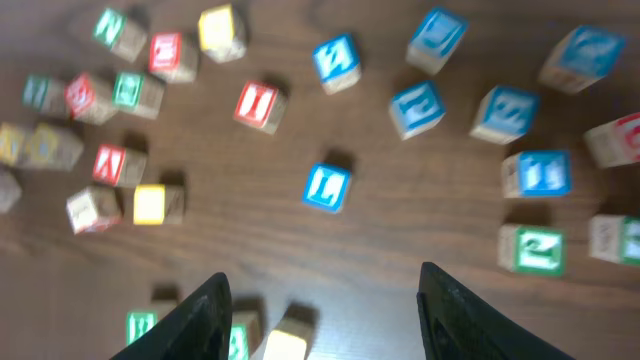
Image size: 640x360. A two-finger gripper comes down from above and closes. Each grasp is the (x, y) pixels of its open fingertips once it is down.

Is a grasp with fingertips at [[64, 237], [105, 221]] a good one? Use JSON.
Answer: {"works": false, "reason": "finger_hits_object"}

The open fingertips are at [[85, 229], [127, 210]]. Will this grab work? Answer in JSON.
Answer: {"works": true}

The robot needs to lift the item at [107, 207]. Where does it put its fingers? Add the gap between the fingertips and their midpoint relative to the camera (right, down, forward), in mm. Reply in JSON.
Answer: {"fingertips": [[99, 181], [116, 235]], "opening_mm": 57, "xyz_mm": [-207, 29, 318]}

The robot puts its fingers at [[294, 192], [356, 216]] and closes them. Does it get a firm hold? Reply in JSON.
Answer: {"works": true}

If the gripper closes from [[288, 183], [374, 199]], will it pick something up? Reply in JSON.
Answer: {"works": true}

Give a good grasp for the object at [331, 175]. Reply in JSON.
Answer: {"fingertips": [[301, 178], [360, 198]]}

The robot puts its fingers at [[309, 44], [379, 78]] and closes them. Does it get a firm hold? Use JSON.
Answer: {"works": true}

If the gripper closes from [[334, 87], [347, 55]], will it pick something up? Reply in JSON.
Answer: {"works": false, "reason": "too_narrow"}

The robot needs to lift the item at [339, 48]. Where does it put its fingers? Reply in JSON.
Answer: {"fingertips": [[310, 82], [368, 56]]}

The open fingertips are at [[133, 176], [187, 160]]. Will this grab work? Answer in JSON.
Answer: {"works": false, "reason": "misses"}

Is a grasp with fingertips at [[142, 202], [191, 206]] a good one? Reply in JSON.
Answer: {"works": true}

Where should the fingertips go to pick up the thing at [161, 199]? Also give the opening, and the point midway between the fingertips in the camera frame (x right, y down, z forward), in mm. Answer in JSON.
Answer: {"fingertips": [[156, 168], [172, 243]], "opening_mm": 73, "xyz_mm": [-144, 26, 306]}

